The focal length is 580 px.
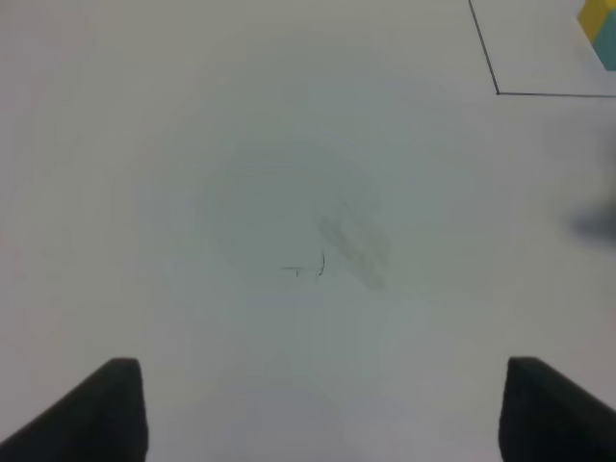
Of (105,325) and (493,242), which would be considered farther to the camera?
(493,242)

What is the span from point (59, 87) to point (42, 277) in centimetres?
17.8

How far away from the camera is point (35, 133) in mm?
454

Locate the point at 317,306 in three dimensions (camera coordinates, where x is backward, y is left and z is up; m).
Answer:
(-0.383, -0.007, -0.052)

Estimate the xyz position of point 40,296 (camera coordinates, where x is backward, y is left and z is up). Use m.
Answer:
(-0.378, 0.170, -0.044)

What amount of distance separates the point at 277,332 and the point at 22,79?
0.307m

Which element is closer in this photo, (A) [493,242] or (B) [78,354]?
(B) [78,354]

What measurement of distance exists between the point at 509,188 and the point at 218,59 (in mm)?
266

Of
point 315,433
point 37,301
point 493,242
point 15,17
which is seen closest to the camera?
point 315,433

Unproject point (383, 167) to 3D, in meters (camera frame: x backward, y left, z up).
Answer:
(-0.451, -0.059, 0.046)

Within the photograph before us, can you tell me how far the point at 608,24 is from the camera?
51.5 cm

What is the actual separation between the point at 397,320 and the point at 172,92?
0.263 m

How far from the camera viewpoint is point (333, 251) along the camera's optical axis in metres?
0.407

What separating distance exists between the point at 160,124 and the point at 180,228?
0.102 metres

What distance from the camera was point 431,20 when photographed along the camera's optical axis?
0.554 metres

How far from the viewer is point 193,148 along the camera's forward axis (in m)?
0.453

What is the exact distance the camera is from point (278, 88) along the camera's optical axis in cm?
49.4

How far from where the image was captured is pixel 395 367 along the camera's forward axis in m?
0.363

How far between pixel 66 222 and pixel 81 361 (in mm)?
105

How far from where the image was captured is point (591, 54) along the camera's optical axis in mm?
536

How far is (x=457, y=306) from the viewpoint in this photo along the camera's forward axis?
388 millimetres

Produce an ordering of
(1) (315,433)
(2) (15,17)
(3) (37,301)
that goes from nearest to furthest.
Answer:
1. (1) (315,433)
2. (3) (37,301)
3. (2) (15,17)
